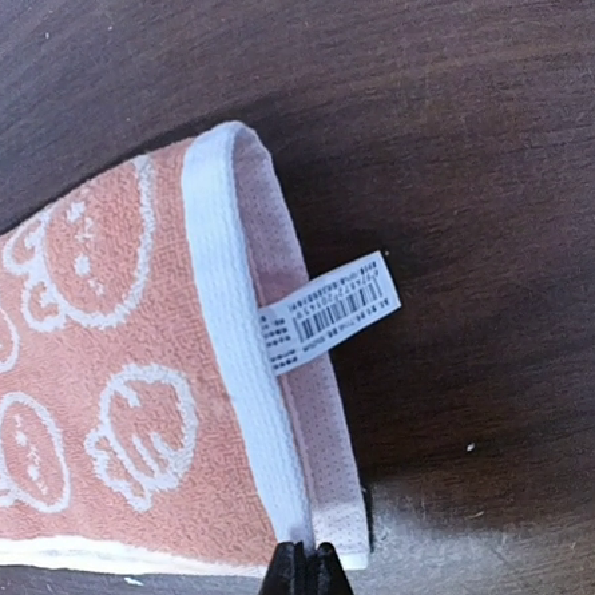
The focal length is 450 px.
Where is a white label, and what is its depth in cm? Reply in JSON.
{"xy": [350, 297], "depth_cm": 9.9}
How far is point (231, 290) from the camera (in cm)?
8.7
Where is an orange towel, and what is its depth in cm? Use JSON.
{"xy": [76, 407], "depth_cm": 11.0}
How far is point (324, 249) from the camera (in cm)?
11.7
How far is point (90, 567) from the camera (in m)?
0.128
